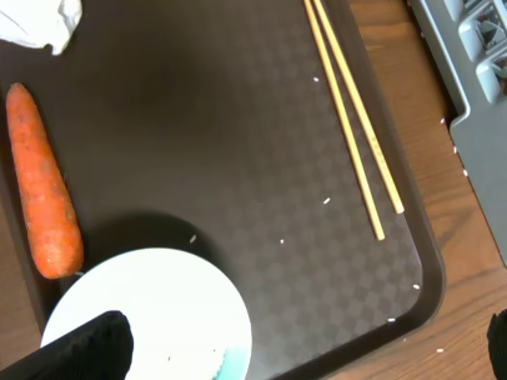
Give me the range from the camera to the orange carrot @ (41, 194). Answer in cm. around 25.9 cm
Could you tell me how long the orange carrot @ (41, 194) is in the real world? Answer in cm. around 13.5 cm
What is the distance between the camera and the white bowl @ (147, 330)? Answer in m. around 0.273 m
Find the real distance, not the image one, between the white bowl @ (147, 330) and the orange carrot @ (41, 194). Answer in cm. around 11.3 cm
